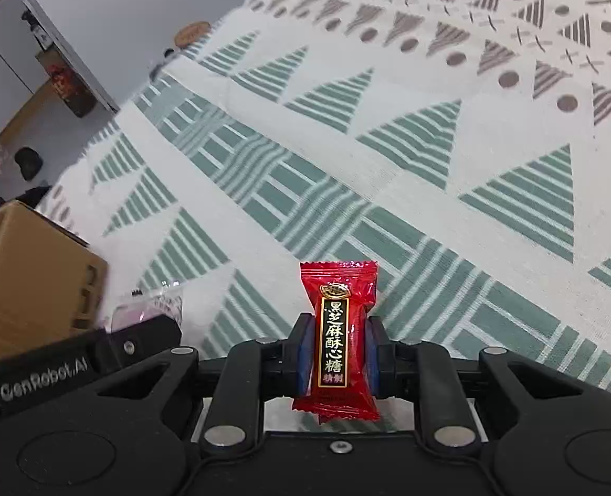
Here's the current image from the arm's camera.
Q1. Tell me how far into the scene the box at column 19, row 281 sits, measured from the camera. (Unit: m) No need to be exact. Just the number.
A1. 0.21

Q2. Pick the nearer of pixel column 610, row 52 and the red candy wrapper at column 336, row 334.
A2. red candy wrapper at column 336, row 334

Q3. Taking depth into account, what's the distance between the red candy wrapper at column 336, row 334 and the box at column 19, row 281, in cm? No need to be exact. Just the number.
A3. 22

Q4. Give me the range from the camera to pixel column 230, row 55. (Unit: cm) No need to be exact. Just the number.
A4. 38

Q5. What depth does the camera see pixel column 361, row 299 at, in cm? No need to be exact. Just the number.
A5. 15

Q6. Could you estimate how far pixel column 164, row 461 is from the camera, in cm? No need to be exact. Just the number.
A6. 5

